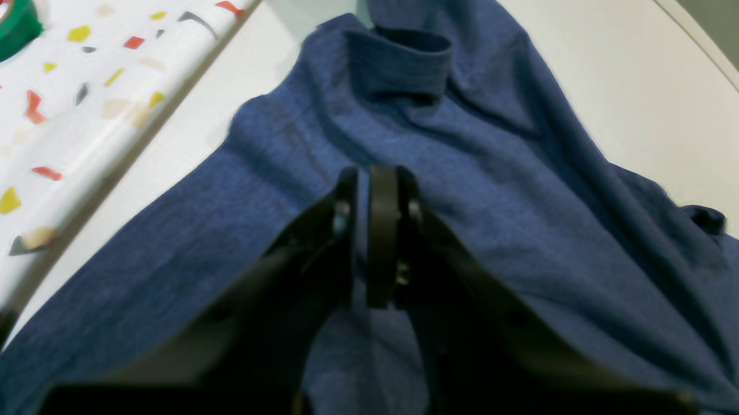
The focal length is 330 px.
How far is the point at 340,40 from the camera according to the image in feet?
0.710

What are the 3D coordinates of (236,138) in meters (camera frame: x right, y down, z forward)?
(-0.079, -0.041, 0.199)

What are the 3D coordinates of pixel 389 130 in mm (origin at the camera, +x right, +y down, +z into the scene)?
(14, -54, 231)

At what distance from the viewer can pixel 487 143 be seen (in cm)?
25.0

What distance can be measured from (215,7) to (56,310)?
186mm

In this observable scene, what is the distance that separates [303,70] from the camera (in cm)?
21.6

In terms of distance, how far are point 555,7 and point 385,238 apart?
0.417 meters

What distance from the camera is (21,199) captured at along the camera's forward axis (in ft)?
0.505

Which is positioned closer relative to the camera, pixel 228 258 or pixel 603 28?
pixel 228 258

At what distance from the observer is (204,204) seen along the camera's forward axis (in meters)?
0.186

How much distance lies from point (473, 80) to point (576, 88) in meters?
0.158

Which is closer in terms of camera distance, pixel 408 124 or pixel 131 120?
pixel 131 120

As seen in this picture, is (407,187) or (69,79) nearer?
(407,187)

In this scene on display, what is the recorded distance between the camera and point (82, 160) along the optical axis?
6.39 inches

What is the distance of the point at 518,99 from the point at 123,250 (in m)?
0.291

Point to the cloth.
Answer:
(529,227)

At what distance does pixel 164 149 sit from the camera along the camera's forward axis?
18.9cm

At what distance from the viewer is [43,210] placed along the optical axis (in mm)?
155
